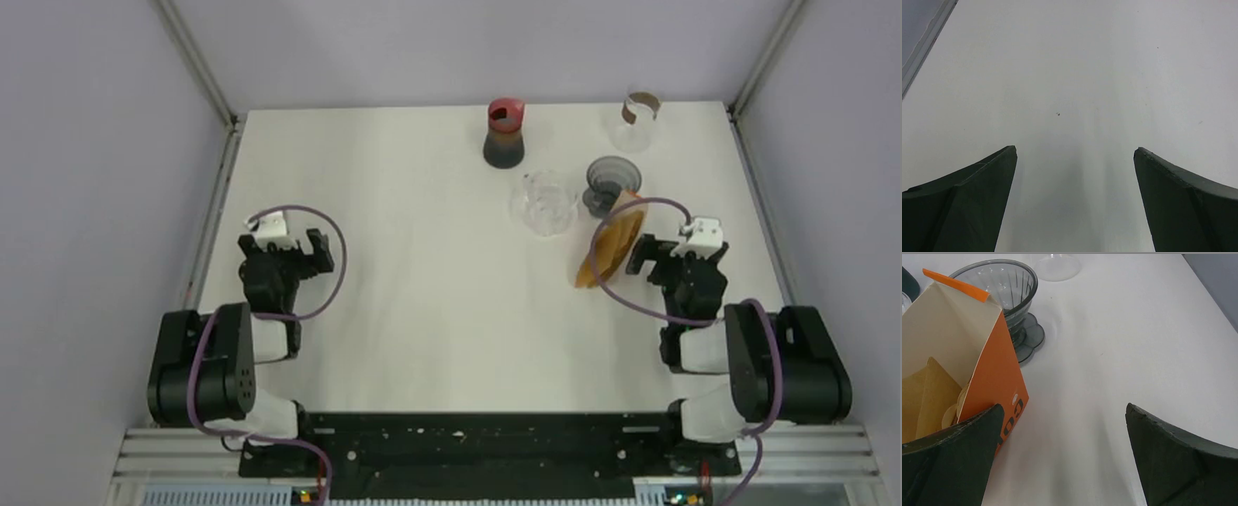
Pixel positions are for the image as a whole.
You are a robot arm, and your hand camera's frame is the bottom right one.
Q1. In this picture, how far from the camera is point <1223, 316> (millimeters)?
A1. Along the camera's viewing axis, point <1223, 316> is 286mm out.

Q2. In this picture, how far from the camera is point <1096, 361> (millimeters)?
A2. Along the camera's viewing axis, point <1096, 361> is 255mm out.

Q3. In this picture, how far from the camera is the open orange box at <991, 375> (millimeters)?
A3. Along the camera's viewing axis, the open orange box at <991, 375> is 127mm out.

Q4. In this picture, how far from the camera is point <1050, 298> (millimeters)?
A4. Along the camera's viewing axis, point <1050, 298> is 324mm out.

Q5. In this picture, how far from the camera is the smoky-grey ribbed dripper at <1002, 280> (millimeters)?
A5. Along the camera's viewing axis, the smoky-grey ribbed dripper at <1002, 280> is 244mm out.

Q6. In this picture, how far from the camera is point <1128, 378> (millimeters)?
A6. Along the camera's viewing axis, point <1128, 378> is 240mm out.

